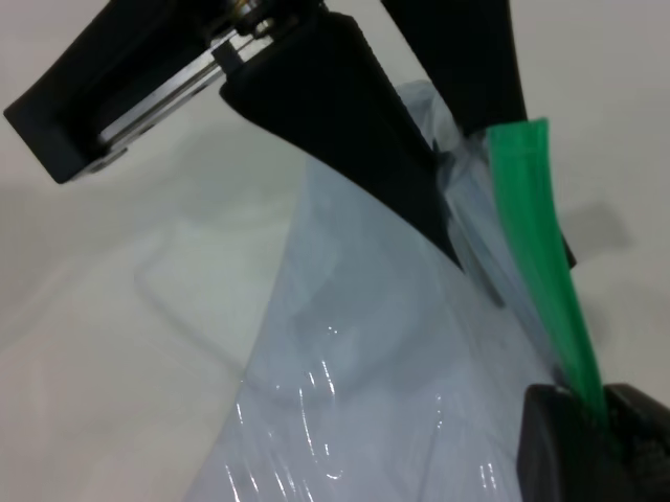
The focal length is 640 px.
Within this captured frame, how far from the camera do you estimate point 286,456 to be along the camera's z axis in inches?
11.35

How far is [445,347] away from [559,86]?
0.150 metres

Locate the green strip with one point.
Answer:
(533, 230)

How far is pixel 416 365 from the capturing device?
0.284 meters

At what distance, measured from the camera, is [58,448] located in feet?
1.078

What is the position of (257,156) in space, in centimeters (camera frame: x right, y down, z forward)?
(-4.2, -5.8, 36.7)

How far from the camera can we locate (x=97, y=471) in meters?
0.317

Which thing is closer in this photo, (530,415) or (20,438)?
(530,415)

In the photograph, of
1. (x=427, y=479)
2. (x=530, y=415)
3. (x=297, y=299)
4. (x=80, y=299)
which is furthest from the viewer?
(x=80, y=299)

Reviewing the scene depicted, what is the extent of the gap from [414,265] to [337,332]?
48 mm

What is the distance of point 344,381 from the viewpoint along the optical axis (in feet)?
0.957

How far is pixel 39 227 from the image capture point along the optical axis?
0.394m

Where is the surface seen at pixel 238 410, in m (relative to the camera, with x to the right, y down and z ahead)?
(-0.044, 0.074, 0.307)

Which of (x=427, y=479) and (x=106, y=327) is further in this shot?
(x=106, y=327)

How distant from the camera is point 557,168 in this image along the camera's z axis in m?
0.309

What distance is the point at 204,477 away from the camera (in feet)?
0.979

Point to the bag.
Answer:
(471,168)

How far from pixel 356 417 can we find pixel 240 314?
84mm

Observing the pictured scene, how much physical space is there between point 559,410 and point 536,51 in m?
0.274
